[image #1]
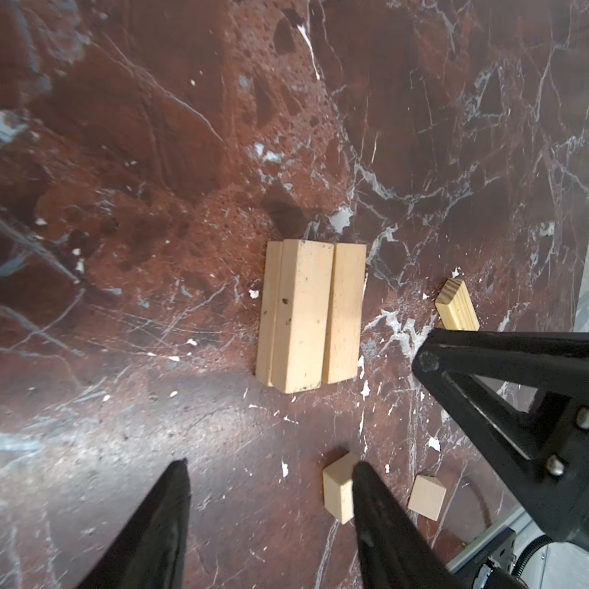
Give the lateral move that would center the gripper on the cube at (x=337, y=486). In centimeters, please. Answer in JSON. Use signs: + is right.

{"right_cm": 4.4}

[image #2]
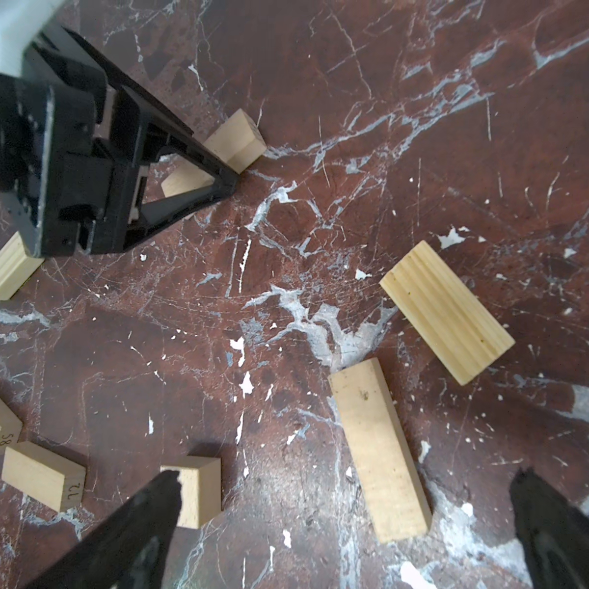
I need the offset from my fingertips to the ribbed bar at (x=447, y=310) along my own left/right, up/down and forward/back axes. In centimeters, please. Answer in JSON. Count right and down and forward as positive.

{"right_cm": 5.0, "down_cm": -1.3, "forward_cm": 7.2}

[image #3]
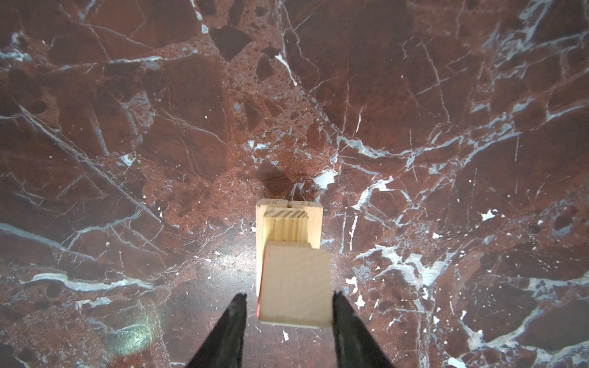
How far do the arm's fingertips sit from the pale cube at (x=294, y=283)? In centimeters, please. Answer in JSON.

{"answer_cm": 0.9}

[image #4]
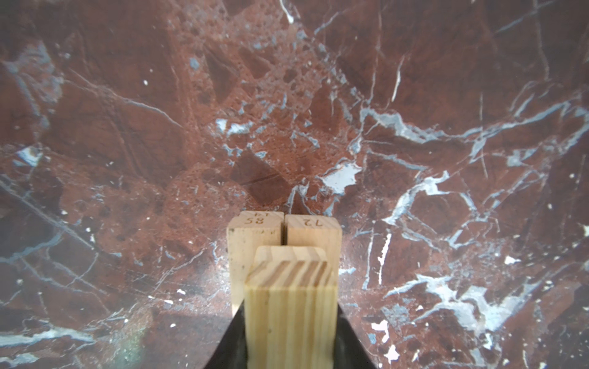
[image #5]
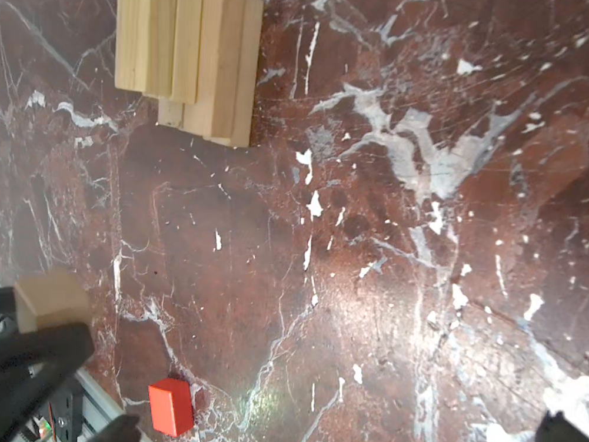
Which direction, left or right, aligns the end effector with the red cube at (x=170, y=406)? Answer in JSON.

{"answer": "left"}

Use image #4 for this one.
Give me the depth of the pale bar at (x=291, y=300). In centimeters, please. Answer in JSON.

{"answer_cm": 6.5}

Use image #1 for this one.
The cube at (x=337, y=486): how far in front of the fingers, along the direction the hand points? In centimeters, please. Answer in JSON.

{"answer_cm": 8.7}

